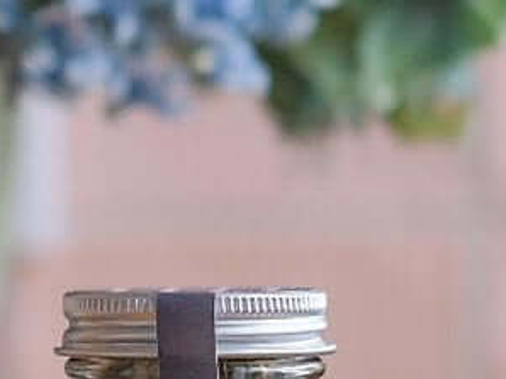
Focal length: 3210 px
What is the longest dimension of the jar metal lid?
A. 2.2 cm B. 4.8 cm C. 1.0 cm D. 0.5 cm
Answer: B.
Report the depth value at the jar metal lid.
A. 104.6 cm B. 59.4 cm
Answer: B.
